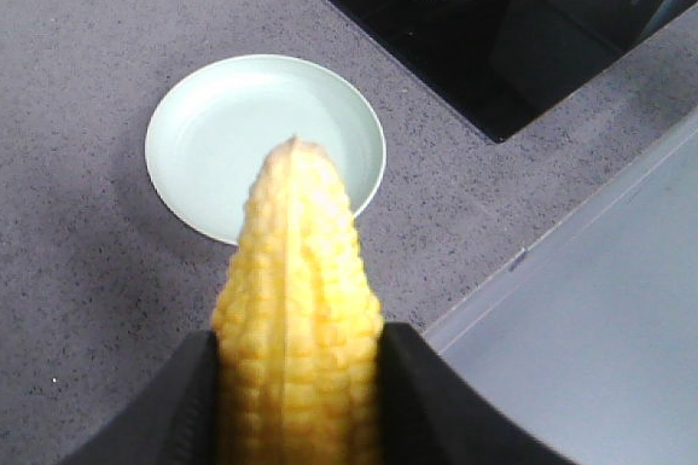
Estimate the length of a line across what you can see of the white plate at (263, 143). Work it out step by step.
Real span ~ 19.5 cm
Edges: (148, 171), (376, 116)
Apparent span = sqrt((376 - 148)**2 + (171 - 116)**2) = 235 px
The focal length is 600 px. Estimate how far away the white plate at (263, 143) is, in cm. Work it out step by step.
Depth = focal length * real span / apparent span = 600 * 19.5 / 235 = 49.8 cm
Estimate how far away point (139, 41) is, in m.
0.579
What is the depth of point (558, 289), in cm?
143.1
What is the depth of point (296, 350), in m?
0.105
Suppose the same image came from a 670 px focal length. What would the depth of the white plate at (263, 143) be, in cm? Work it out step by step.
Depth = focal length * real span / apparent span = 670 * 19.5 / 235 = 55.6 cm
